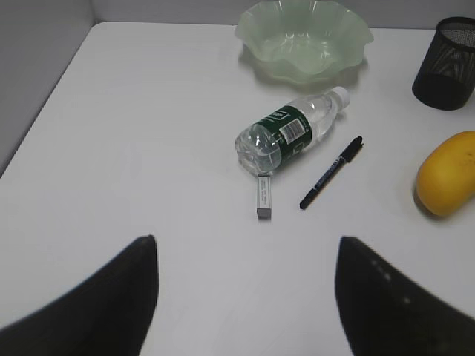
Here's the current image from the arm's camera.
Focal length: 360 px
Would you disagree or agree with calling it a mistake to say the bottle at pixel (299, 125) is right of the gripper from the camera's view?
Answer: disagree
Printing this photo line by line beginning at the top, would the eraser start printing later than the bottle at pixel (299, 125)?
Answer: yes
